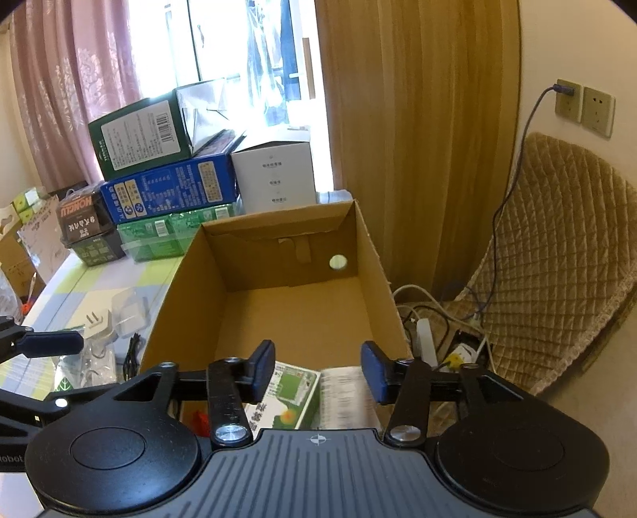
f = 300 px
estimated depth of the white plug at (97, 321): 14.9 inches
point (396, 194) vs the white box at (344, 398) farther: point (396, 194)
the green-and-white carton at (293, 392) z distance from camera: 9.8 inches
